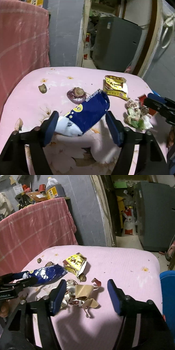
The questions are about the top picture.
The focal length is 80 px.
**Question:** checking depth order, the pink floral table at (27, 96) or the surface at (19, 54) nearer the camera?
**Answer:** pink floral table at (27, 96)

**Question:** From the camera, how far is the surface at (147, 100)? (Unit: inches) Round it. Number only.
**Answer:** 5

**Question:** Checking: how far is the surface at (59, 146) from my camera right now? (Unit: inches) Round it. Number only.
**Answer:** 4

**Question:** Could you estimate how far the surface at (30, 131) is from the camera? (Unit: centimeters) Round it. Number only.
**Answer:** 6

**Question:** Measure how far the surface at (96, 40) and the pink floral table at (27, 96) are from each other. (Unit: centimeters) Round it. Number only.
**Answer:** 135

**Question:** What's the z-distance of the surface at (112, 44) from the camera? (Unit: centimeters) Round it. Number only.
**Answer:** 89

